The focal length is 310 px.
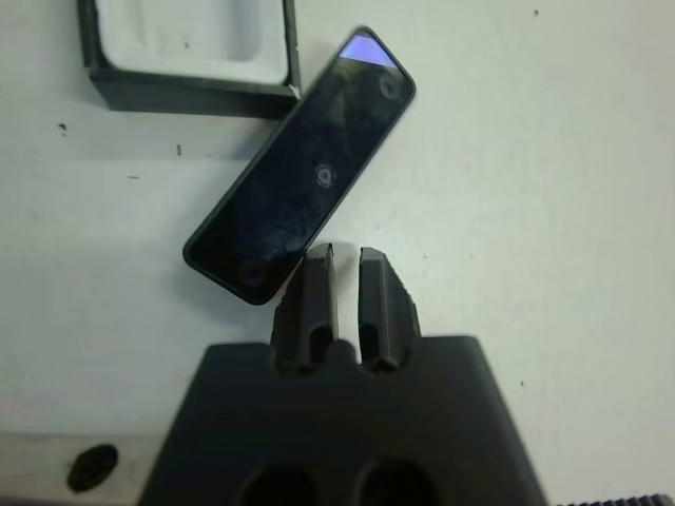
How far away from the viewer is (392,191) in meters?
0.13

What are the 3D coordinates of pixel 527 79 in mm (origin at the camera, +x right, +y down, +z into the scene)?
(86, -91, 148)

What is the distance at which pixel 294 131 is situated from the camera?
0.10 m

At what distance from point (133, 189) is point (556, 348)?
214 mm

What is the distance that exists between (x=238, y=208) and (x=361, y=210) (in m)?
0.05

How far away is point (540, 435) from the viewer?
0.602 ft

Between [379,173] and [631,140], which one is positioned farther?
[631,140]

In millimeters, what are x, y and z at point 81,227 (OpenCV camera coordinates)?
(-77, -12, 89)

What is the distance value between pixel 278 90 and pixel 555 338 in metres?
0.19

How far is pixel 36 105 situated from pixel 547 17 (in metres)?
0.21

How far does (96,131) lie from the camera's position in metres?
0.09

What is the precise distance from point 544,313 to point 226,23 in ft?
0.63

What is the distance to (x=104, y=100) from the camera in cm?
8.2

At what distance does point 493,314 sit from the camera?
0.16 meters

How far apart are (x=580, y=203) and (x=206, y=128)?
0.620ft

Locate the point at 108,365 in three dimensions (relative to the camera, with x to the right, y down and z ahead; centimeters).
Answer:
(-7.4, 2.9, 9.5)

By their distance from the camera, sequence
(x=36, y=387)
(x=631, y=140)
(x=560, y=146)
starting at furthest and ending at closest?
(x=631, y=140)
(x=560, y=146)
(x=36, y=387)

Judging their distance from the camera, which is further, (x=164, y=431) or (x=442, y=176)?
(x=442, y=176)

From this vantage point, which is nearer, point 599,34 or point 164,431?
point 164,431

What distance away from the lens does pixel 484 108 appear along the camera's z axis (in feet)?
0.46

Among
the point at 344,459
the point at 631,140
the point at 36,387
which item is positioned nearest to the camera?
the point at 344,459

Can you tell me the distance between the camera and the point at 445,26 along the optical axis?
0.13 m

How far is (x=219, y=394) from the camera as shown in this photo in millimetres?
53
